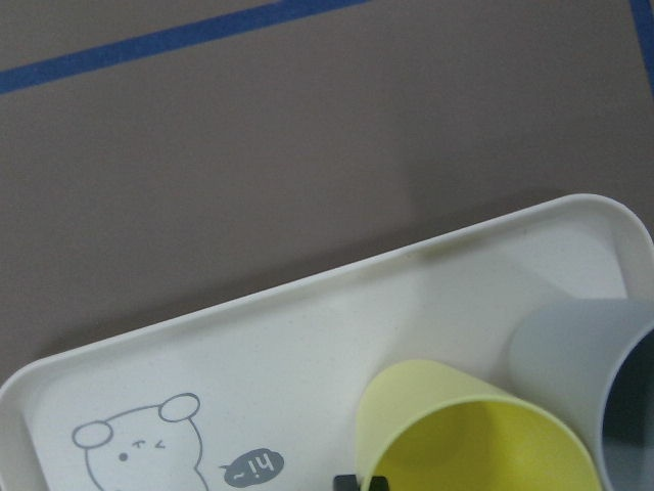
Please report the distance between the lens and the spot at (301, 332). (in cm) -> 22.0
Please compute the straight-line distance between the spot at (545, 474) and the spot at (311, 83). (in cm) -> 18.9
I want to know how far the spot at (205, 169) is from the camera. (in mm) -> 216
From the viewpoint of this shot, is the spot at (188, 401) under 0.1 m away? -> no
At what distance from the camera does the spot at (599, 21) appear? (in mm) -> 222
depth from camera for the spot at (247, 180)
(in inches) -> 8.6
